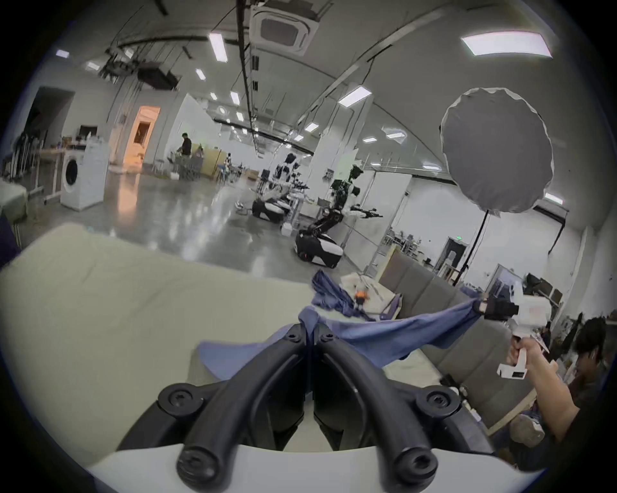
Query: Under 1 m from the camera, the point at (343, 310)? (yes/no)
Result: Yes
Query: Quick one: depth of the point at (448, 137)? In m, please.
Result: 0.83 m
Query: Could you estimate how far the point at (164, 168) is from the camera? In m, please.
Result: 4.29 m
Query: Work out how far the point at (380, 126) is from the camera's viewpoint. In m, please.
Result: 5.82 m
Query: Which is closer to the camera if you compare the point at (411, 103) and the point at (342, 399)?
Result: The point at (342, 399)
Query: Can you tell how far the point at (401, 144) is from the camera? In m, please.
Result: 6.36 m
